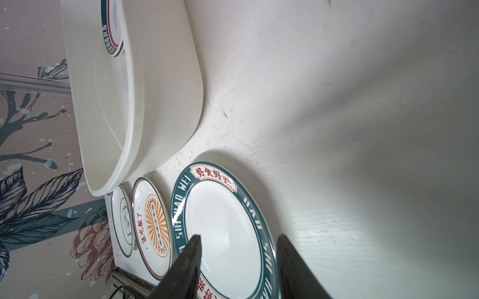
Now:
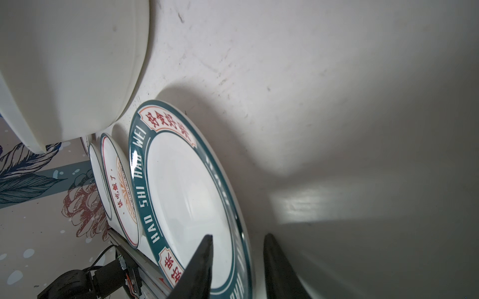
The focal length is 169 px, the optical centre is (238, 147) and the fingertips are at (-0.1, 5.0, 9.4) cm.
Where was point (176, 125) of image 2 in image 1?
[220, 177]
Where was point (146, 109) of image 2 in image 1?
[197, 165]
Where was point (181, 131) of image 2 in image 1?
[224, 181]
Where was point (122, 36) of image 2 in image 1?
[189, 124]
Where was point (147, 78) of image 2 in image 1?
[192, 142]
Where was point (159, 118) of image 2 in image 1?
[207, 171]
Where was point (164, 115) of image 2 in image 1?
[212, 170]
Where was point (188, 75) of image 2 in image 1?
[228, 146]
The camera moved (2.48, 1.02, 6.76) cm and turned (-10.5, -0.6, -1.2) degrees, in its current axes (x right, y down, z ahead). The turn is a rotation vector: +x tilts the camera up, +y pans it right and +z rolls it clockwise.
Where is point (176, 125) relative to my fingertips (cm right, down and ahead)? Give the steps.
In image 1: (220, 177)
Lens distortion: small
Corrected for the turn = (220, 177) rotated by (10.5, 0.6, 1.2) degrees = (222, 145)
Parallax in x = 222 - 176 = 46 px
Pixels from centre = 222 - 238 = -16 px
Depth = (focal length · move right - pixels from centre · move ahead) / parallax = (169 · 2.48 - (-16) · 6.76) / 46 = (419.12 - (-108.16)) / 46 = 527.28 / 46 = 11.5 cm
Right of the camera ≈ -4.3 cm
Down from the camera ≈ -1.3 cm
From the fingertips = (right, down, depth) - fingertips = (-4.3, -1.3, 11.5) - (-0.1, 5.0, 9.4) = (-4.2, -6.3, 2.1) cm
Between the fingers? no
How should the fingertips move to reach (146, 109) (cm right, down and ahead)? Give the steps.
In image 1: (197, 165)
Lens distortion: small
Corrected for the turn = (197, 165) rotated by (10.5, 0.6, 1.2) degrees = (199, 133)
Parallax in x = 199 - 146 = 53 px
Pixels from centre = 199 - 238 = -39 px
Depth = (focal length · move right - pixels from centre · move ahead) / parallax = (169 · 2.48 - (-39) · 6.76) / 53 = (419.12 - (-263.64)) / 53 = 682.76 / 53 = 12.9 cm
Right of the camera ≈ -7.1 cm
Down from the camera ≈ -2.7 cm
From the fingertips = (right, down, depth) - fingertips = (-7.1, -2.7, 12.9) - (-0.1, 5.0, 9.4) = (-7.0, -7.7, 3.5) cm
Between the fingers? no
